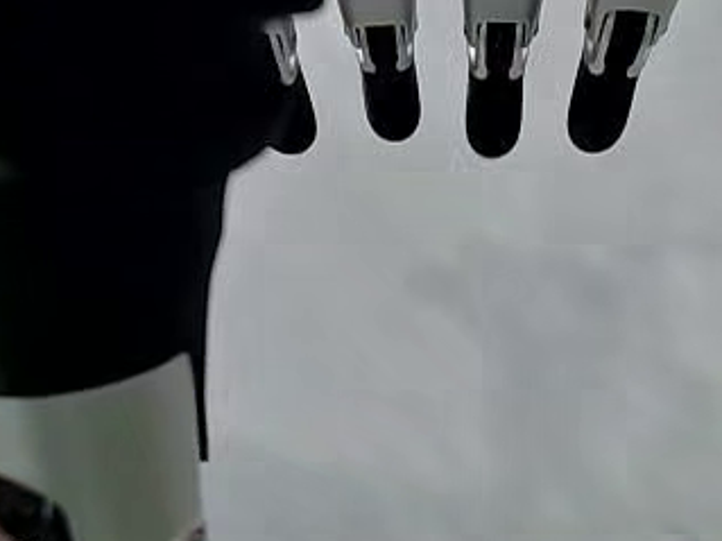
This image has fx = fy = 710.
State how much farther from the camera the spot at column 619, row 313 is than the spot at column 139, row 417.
238 millimetres.
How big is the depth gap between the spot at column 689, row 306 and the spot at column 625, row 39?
164 millimetres.
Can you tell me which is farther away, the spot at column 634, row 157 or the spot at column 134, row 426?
The spot at column 634, row 157.
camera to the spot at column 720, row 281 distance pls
308 millimetres.
